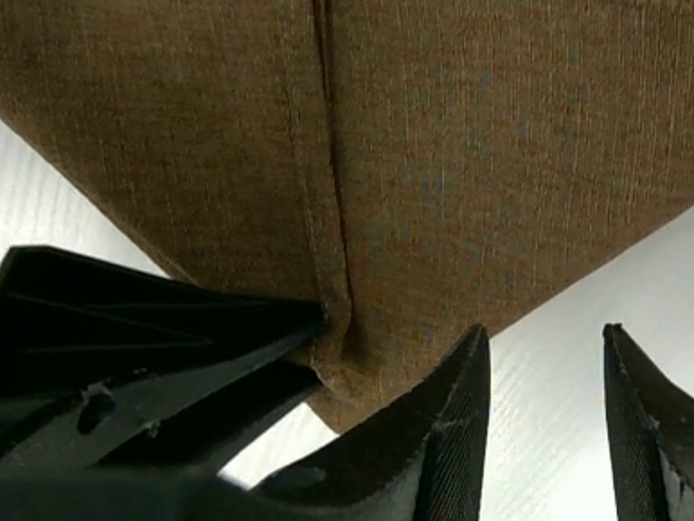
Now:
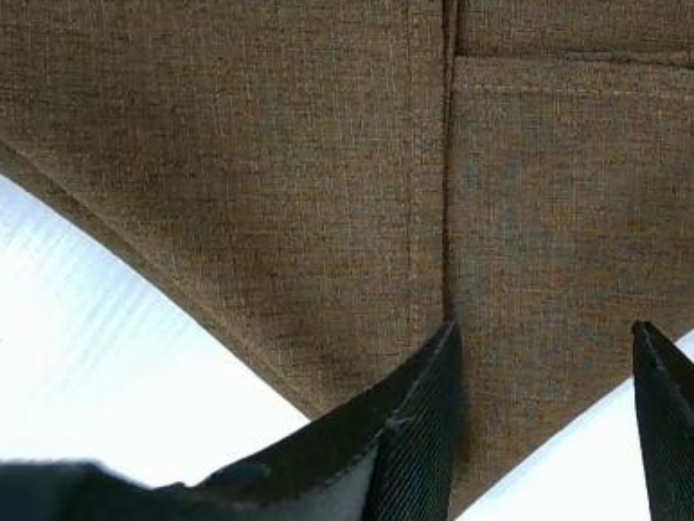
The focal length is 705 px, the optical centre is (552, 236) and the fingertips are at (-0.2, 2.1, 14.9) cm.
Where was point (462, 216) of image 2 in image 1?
[348, 116]
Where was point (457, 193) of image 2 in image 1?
[340, 89]
